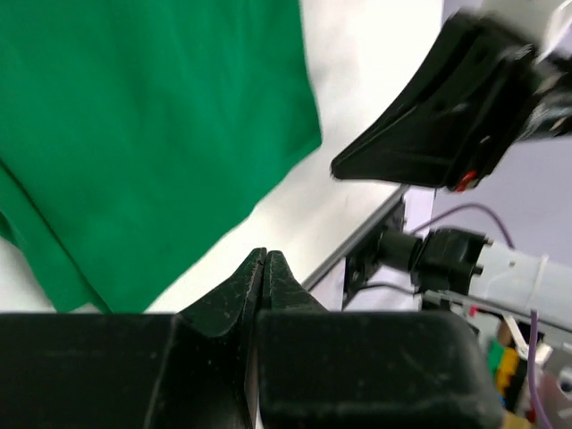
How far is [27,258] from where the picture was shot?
6.05 inches

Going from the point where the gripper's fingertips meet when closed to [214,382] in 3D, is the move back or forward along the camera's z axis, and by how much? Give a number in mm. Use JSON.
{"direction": "back", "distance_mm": 94}

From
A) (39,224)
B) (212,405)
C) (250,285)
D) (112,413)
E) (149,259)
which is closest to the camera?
(112,413)

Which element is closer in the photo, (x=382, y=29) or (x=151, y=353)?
(x=151, y=353)

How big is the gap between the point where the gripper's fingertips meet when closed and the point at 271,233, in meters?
0.181

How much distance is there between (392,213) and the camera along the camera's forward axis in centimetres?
57.2

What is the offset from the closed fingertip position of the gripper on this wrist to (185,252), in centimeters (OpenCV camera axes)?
(-5.2, 0.4, 6.4)

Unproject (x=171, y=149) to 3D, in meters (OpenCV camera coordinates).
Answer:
(-0.059, -0.037, 0.192)

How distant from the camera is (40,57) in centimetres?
13.9

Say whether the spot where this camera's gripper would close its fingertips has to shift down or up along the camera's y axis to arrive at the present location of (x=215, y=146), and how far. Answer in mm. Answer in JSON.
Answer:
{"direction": "up", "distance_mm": 60}

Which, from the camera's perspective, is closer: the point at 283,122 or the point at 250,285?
the point at 250,285

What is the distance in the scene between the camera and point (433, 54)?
0.729 feet

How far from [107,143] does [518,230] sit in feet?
2.532

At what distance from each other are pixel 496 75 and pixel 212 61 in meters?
0.158

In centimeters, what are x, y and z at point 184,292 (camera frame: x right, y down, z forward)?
(-7.1, 5.6, 26.2)

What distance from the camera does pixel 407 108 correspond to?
0.228m

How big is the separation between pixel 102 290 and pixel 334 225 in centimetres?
30.1

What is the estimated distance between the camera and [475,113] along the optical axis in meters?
0.213

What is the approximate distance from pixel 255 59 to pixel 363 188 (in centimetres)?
28.6

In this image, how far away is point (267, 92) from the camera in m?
0.242

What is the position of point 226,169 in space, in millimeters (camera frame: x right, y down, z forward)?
(-34, -31, 224)

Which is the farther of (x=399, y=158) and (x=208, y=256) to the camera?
(x=208, y=256)

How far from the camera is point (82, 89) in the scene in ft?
0.498

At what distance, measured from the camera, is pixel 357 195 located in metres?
0.464

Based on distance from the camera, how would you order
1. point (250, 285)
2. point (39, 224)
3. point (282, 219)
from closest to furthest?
point (250, 285), point (39, 224), point (282, 219)

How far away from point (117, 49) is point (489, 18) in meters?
0.208

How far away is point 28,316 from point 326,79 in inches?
13.62
